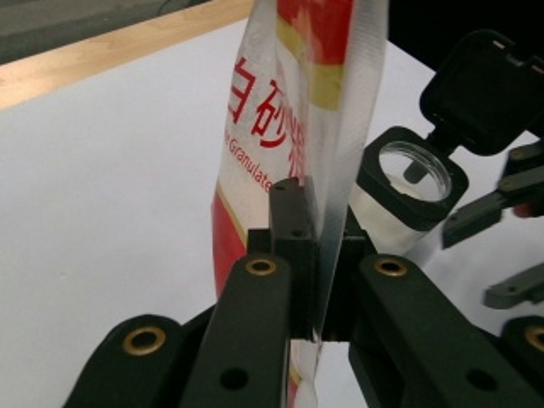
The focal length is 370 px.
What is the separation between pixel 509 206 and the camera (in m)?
0.218

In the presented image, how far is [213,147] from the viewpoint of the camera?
0.343 metres

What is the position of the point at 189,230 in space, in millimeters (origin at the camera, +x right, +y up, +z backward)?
(-65, -21, -288)

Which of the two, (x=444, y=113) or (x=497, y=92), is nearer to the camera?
(x=497, y=92)

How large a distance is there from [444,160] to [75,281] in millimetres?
279

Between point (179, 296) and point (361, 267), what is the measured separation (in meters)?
0.207

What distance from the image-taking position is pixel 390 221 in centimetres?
26.2

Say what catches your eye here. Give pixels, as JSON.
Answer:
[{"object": "clear jar", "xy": [407, 182]}]

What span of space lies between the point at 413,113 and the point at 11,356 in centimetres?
44.8

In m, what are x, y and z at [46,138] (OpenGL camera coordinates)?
(-0.188, 0.054, -0.302)

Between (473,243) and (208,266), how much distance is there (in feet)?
0.829

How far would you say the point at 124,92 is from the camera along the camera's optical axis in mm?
353

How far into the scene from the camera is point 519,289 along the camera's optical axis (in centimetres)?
19.5

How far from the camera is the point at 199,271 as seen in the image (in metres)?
0.272

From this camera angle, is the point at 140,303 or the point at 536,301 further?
the point at 140,303

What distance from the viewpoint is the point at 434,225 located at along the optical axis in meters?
0.252

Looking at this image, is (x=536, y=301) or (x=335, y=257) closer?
(x=335, y=257)

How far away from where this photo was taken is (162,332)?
60 millimetres
